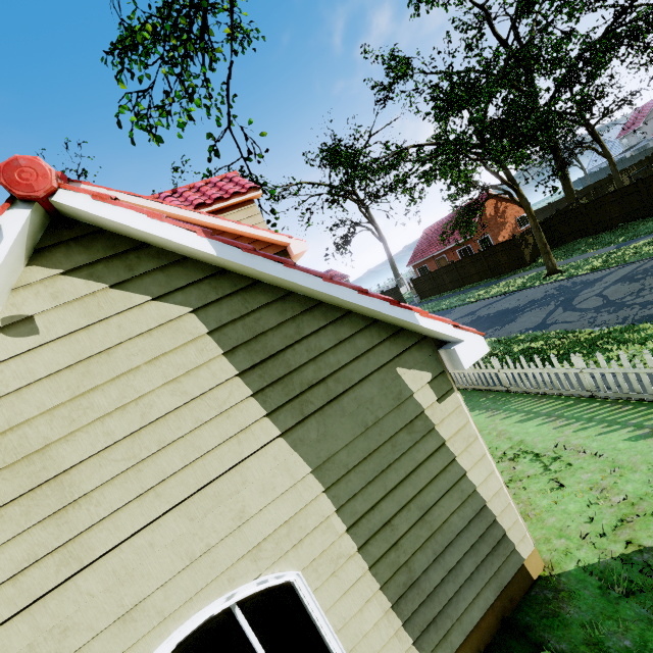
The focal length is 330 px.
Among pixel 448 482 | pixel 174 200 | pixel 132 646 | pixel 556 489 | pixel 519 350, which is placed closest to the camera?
pixel 132 646

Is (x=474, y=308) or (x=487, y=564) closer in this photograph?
(x=487, y=564)

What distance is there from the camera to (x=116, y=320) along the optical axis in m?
2.92

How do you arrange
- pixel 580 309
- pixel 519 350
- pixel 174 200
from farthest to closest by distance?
pixel 580 309, pixel 519 350, pixel 174 200

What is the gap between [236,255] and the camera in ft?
10.1

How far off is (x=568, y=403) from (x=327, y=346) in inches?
277

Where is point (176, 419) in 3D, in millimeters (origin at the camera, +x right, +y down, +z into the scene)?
(-1381, 857, 2996)

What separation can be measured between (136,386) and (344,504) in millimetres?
2399

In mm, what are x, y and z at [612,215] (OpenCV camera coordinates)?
(18367, -7104, 20953)

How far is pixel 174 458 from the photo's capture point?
2.95 metres

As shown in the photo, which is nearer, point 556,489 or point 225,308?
point 225,308

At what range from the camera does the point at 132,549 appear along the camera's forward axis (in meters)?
2.75

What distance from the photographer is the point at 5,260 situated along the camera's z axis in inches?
96.9

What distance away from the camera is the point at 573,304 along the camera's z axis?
13.4 m

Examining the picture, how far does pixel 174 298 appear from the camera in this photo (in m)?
3.12

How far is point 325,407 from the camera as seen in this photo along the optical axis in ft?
11.7

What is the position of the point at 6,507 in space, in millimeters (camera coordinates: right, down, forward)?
(-2442, 1382, 2492)

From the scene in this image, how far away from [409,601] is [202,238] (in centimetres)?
441

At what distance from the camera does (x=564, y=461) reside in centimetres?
597

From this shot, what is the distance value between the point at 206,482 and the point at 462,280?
98.5 feet

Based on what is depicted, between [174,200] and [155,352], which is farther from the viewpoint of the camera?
[174,200]

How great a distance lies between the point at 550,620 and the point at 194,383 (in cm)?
496

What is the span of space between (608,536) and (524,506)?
1.18 metres
